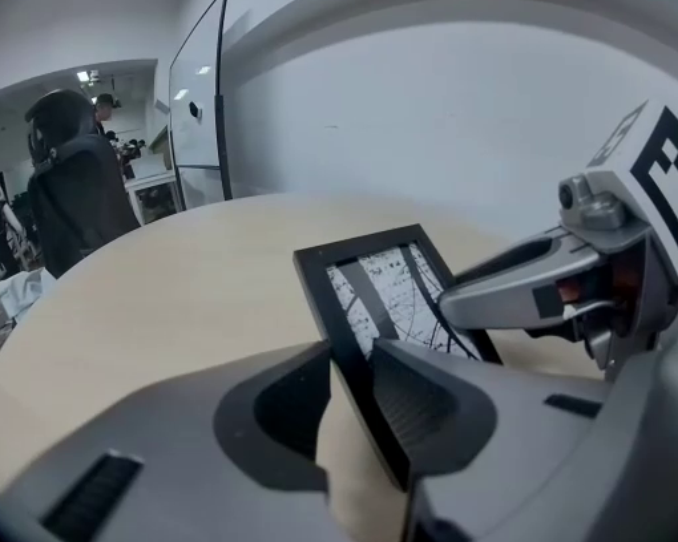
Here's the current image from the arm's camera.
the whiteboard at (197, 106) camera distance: 754 mm
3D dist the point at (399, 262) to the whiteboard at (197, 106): 1352 mm
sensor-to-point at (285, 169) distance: 999 mm
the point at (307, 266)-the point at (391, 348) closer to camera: The point at (391, 348)
